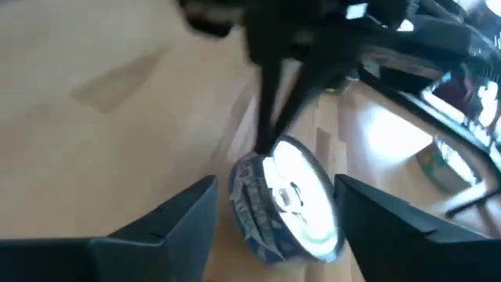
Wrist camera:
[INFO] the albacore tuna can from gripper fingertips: 4.0 centimetres
